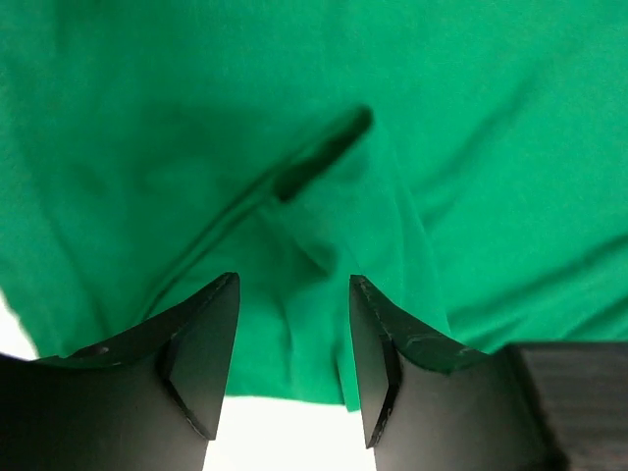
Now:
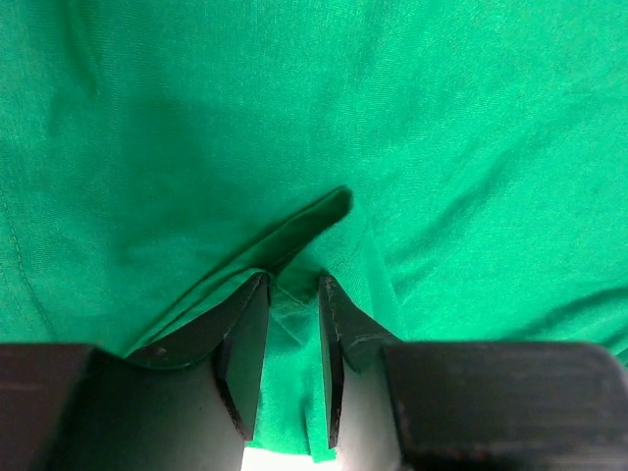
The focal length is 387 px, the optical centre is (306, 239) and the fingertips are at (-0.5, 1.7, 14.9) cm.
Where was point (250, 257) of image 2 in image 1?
[271, 186]
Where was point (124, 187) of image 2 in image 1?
[137, 108]
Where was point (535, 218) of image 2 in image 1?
[568, 141]
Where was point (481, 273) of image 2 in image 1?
[512, 205]
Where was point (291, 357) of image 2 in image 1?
[319, 293]
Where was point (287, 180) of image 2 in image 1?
[304, 95]
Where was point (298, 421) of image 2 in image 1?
[330, 369]
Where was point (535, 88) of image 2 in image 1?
out of view
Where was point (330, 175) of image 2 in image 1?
[348, 88]
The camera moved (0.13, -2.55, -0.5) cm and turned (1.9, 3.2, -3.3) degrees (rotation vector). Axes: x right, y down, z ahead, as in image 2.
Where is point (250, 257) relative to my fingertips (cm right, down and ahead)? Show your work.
Same point in image 1: (271, 186)
Lens distortion: small
Corrected for the turn = (271, 186) rotated by (-1.9, -3.2, 3.3) degrees = (252, 196)
Disparity in y = 196 − 257 = -61 px
Pixels from centre = 196 − 239 = -43 px
Depth = (focal length × move down − pixels from centre × move ahead) / disparity = (387 × (-2.55) − (-43) × (-0.5)) / (-61) = (-986.85 − 21.5) / (-61) = -1008.35 / (-61) = 16.5 cm
Right of the camera = (x − centre x) × depth / focal length = (250 − 306) × 16.5 / 387 = -2.4 cm
Down from the camera = (y − centre y) × depth / focal length = (257 − 239) × 16.5 / 387 = 0.8 cm
From the fingertips = (right, down, depth) − fingertips = (-2.4, 0.8, 16.5) − (-0.5, 1.7, 14.9) = (-1.9, -0.9, 1.6) cm
Between the fingers? no
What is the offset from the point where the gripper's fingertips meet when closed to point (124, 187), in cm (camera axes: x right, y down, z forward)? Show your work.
Same point in image 1: (137, 108)
Lens distortion: small
Corrected for the turn = (137, 108) rotated by (-1.9, -3.2, 3.3) degrees = (120, 109)
Disparity in y = 109 − 187 = -78 px
Pixels from centre = 109 − 239 = -130 px
Depth = (focal length × move down − pixels from centre × move ahead) / disparity = (387 × (-2.55) − (-130) × (-0.5)) / (-78) = (-986.85 − 65) / (-78) = -1051.85 / (-78) = 13.5 cm
Right of the camera = (x − centre x) × depth / focal length = (124 − 306) × 13.5 / 387 = -6.3 cm
Down from the camera = (y − centre y) × depth / focal length = (187 − 239) × 13.5 / 387 = -1.8 cm
From the fingertips = (right, down, depth) − fingertips = (-6.3, -1.8, 13.5) − (-0.5, 1.7, 14.9) = (-5.8, -3.5, -1.4) cm
Between the fingers? no
